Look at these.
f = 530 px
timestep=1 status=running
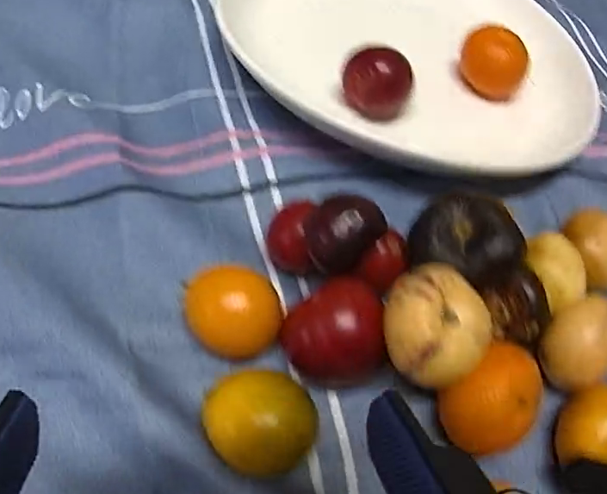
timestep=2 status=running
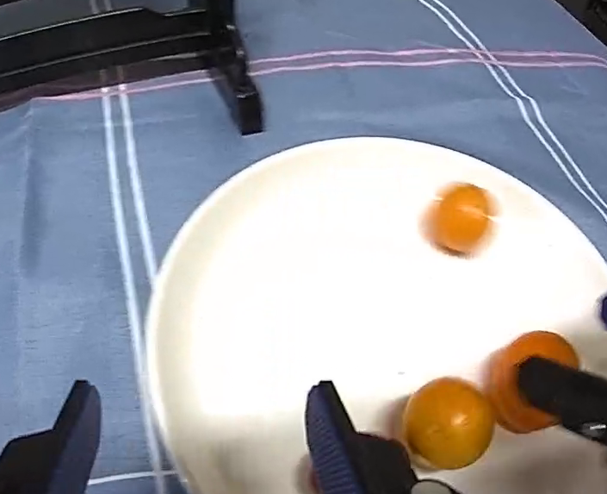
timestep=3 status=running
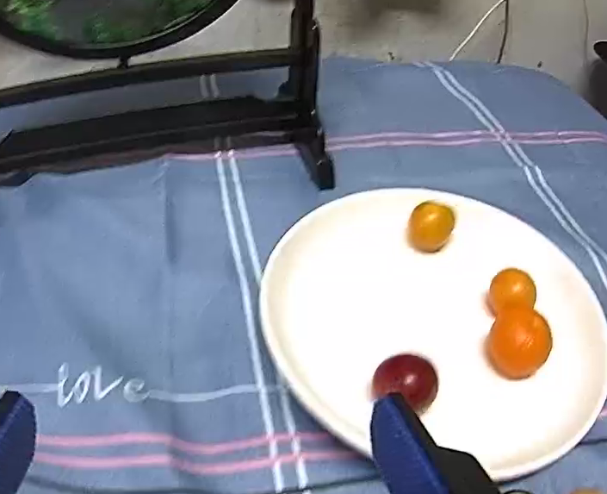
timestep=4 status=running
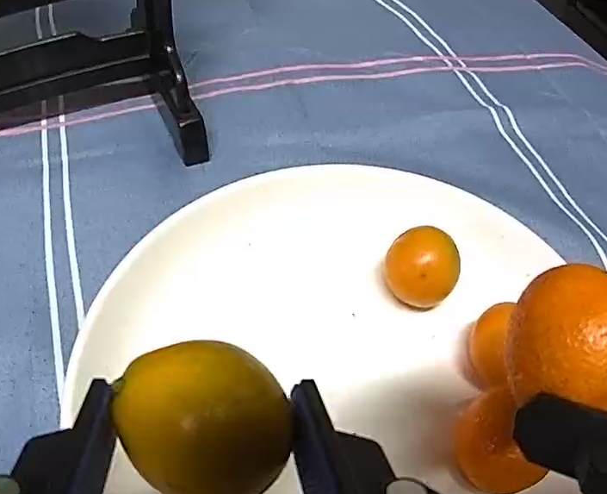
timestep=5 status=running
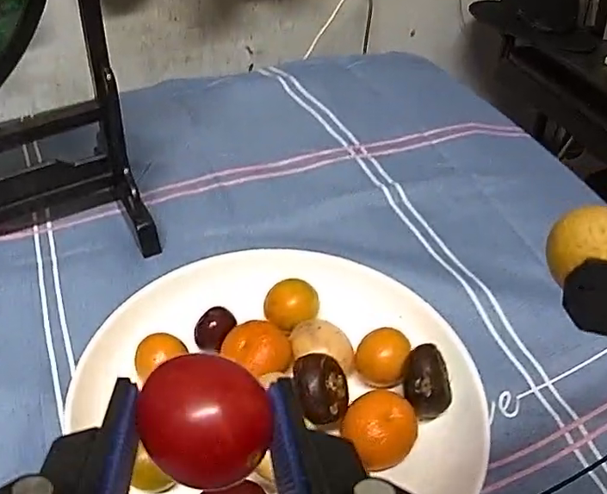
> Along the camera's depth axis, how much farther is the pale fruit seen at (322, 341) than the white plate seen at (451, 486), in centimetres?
approximately 5 centimeters
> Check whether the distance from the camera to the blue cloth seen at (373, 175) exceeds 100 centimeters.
no
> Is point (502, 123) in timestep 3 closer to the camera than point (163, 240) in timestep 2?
no
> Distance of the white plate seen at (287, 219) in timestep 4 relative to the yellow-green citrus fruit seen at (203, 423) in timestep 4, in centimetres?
approximately 18 centimeters
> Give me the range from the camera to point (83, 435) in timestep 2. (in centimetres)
approximately 10 centimeters
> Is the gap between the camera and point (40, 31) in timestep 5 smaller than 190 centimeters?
yes
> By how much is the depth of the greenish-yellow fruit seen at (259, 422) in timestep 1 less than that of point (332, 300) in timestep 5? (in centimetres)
21 centimeters
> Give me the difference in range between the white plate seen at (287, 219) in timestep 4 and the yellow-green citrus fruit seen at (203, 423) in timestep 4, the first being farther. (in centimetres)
approximately 17 centimeters
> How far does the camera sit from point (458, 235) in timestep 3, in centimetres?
approximately 43 centimeters
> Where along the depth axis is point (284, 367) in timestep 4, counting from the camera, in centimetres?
approximately 23 centimeters
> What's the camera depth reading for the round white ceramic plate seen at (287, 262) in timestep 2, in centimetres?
approximately 27 centimeters
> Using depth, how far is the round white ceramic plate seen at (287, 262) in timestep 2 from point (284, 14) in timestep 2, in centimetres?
approximately 27 centimeters
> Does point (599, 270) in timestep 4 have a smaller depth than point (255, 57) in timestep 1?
yes
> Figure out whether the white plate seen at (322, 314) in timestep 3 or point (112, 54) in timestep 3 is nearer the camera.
the white plate seen at (322, 314) in timestep 3
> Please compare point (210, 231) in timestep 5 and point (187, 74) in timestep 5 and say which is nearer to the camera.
point (210, 231) in timestep 5
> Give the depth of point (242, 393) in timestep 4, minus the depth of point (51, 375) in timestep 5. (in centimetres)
-22 centimeters
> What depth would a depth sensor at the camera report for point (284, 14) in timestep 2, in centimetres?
approximately 44 centimeters
